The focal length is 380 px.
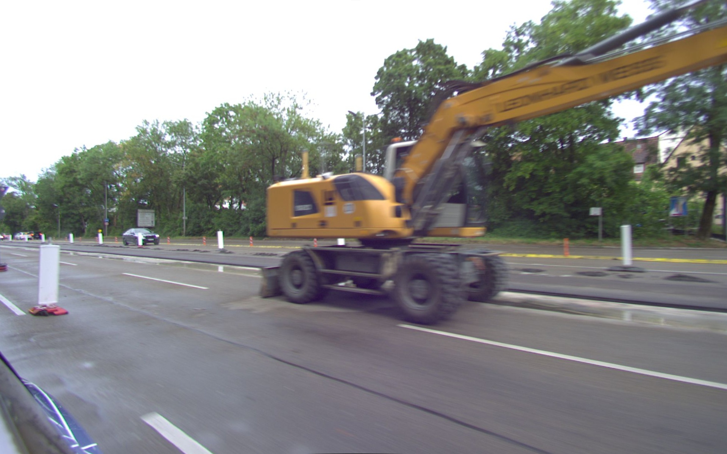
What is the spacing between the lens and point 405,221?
21.4ft

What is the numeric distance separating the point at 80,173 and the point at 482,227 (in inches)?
2754

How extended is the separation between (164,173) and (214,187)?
14.2m

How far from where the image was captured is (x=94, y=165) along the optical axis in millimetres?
60254

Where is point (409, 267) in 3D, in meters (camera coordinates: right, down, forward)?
(0.92, 0.72, 6.75)

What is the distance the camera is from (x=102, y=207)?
72084mm

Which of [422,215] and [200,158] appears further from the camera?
[200,158]

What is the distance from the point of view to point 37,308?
275 inches

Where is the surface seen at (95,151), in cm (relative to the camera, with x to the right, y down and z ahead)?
(-4132, -1134, 5944)

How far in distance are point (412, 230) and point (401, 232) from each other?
32cm

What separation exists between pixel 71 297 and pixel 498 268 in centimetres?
957

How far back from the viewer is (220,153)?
126 feet

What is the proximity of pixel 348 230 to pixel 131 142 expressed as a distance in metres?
57.2

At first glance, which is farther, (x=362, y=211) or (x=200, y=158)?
(x=200, y=158)

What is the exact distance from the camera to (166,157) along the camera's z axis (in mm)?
52092

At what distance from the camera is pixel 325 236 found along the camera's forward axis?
6.92 metres

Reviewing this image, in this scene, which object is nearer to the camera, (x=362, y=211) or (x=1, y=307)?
(x=362, y=211)

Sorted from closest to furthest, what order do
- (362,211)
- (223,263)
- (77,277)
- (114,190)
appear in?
(362,211) → (77,277) → (223,263) → (114,190)

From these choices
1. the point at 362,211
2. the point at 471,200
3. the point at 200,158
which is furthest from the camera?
the point at 200,158

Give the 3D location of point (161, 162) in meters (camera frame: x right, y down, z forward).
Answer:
(-26.95, -8.41, 51.89)

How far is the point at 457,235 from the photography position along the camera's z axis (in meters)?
6.92

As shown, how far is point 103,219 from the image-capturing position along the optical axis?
7067 centimetres

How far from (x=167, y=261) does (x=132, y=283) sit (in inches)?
374
